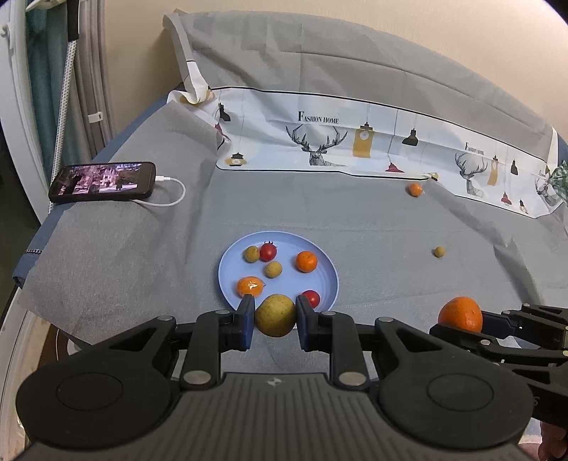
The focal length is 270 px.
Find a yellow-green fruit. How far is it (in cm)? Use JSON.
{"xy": [275, 316], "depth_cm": 12.5}
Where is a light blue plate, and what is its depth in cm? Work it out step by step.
Location: (293, 282)
Edge pixels: (218, 268), (336, 272)
Apparent span = sqrt((336 - 218)**2 + (272 - 268)**2) = 118 px
Physical span ~ 20.2 cm
Depth = focal length * physical span / apparent span = 270 * 20.2 / 118 = 46.2 cm
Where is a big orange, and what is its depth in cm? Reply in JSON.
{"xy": [462, 312], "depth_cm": 15.0}
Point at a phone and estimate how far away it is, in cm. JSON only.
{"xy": [93, 181], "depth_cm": 30.2}
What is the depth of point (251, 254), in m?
0.457
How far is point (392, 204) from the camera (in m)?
0.659
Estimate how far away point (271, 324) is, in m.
0.125
